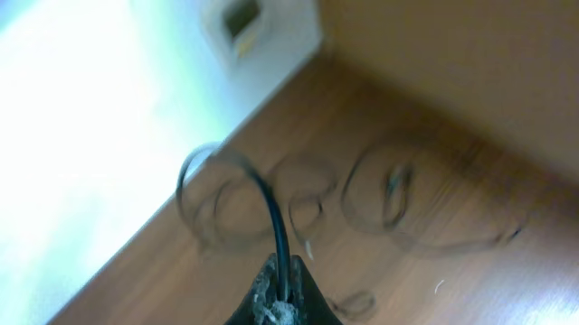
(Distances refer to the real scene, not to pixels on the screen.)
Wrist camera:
[INFO] point (24,255) to point (361,209) straight line: 0.552 metres
[INFO] depth reading for point (549,188): 0.491 metres
[INFO] viewer distance to point (60,91): 0.360 metres
[INFO] depth of point (365,227): 0.526 metres
